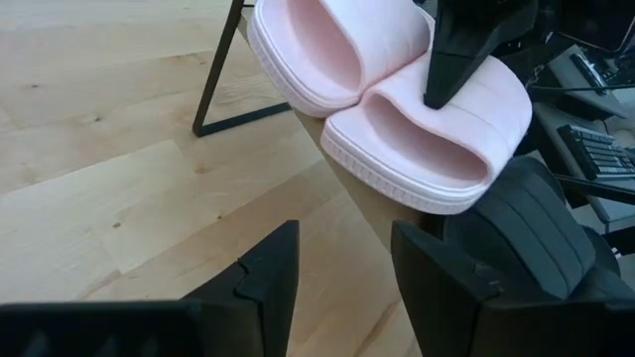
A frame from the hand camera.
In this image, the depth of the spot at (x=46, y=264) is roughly 22.3 cm.
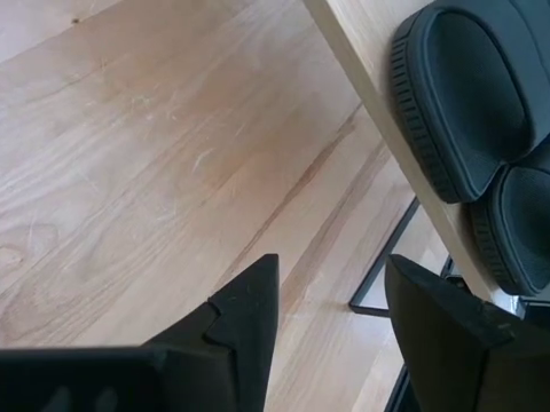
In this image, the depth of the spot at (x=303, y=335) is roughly 31.1 cm.
